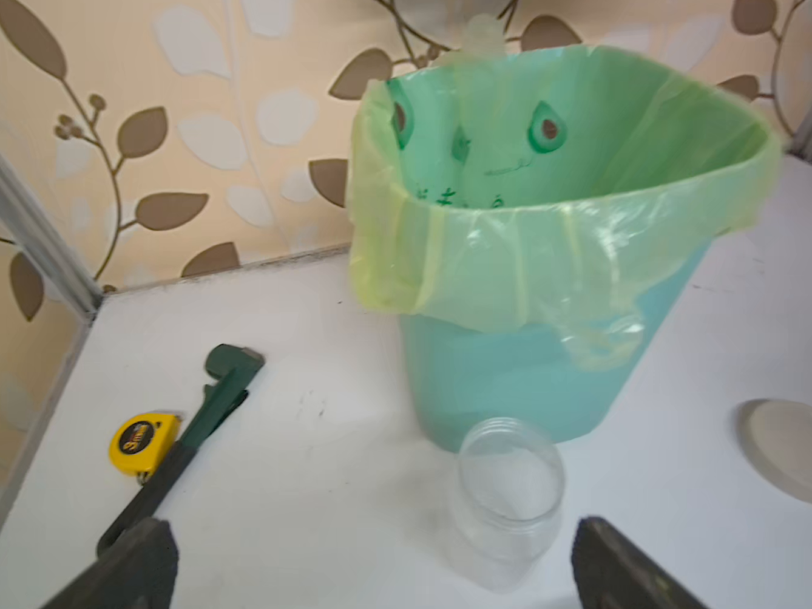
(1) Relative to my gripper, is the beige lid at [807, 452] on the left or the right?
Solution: Confirmed: right.
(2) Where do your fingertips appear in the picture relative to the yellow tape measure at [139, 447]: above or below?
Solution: In the picture, the fingertips are below the yellow tape measure at [139, 447].
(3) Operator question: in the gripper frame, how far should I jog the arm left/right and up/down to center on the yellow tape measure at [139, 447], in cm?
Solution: Shift 23.1 centimetres to the left and 20.6 centimetres down.
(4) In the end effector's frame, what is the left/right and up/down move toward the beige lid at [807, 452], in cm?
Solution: The alignment correction needed for the beige lid at [807, 452] in the tool frame is 35.7 centimetres to the right and 16.1 centimetres down.
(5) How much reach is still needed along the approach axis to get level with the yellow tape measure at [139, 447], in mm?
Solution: Around 236 millimetres forward.
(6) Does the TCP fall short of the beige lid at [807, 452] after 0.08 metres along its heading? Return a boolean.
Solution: True
